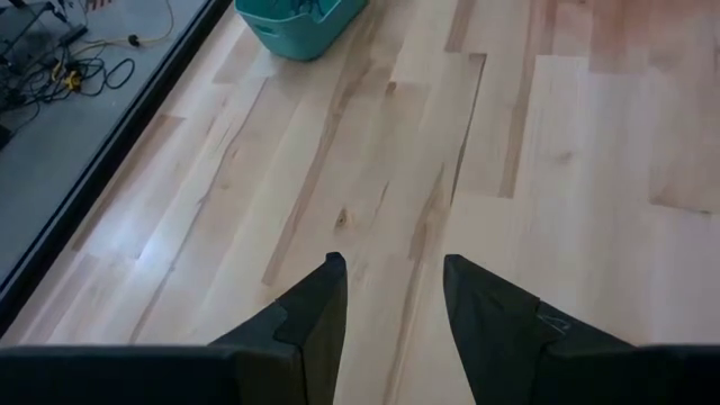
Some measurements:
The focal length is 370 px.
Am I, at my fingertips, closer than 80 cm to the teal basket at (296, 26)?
yes
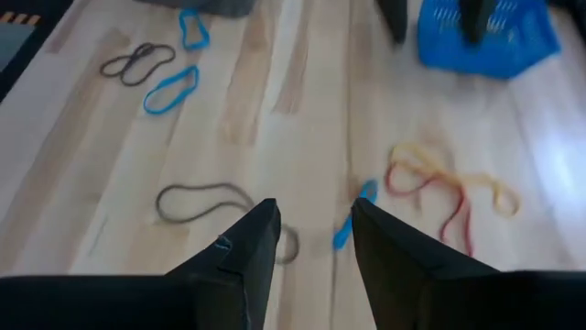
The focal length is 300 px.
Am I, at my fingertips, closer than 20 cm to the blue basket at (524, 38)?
no
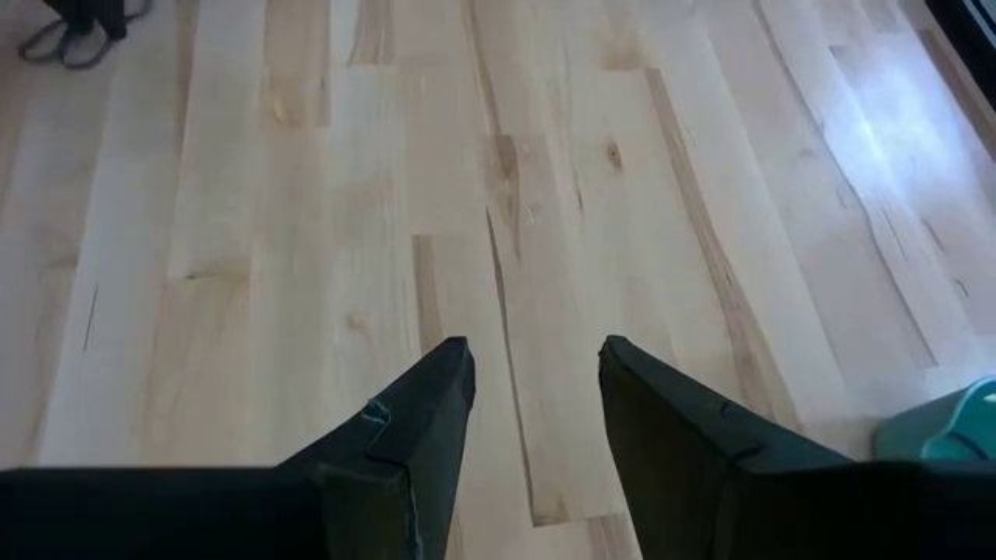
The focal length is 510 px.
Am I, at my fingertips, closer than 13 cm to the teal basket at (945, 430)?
no
